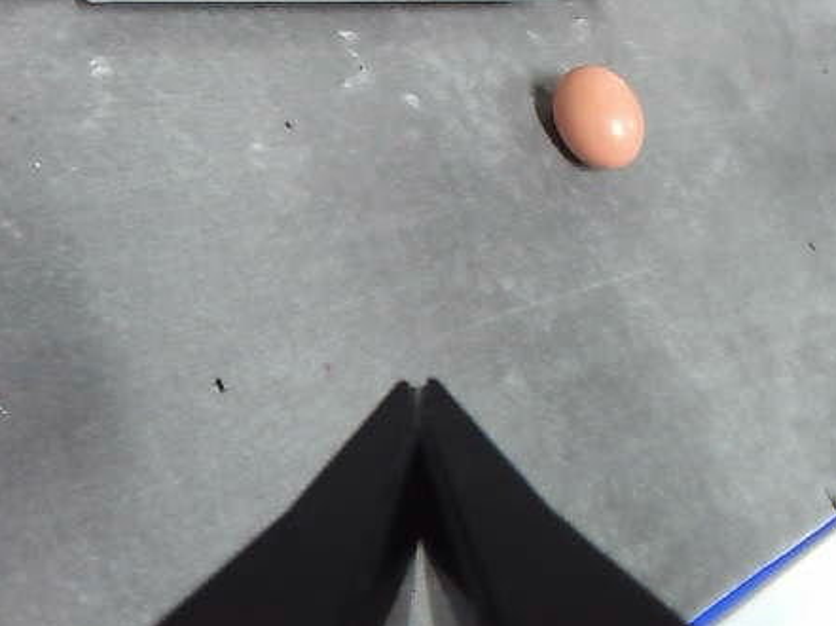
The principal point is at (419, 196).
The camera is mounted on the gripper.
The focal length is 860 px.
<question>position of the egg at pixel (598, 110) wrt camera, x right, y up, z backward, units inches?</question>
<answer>[3.6, 1.7, -17.6]</answer>
